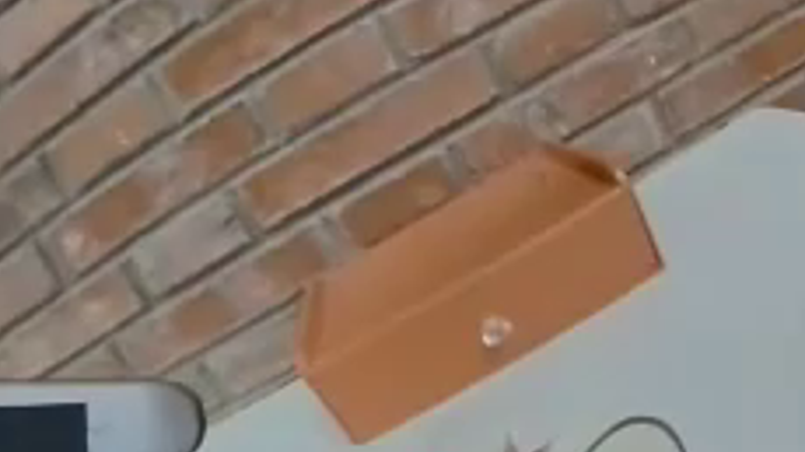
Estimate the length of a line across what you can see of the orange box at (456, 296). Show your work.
Real size ≈ 23.9 cm
Endpoints: (310, 384), (631, 192)
Size in pixels = √((631 - 310)² + (384 - 192)²) = 374 px
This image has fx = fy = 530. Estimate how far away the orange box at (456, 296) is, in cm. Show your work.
Depth = focal length × real size / size in pixels = 530 × 23.9 / 374 = 33.9 cm
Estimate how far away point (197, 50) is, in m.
0.399
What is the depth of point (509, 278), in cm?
32.6
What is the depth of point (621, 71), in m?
0.446
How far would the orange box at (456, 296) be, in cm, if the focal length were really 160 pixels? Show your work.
Depth = focal length × real size / size in pixels = 160 × 23.9 / 374 = 10.2 cm
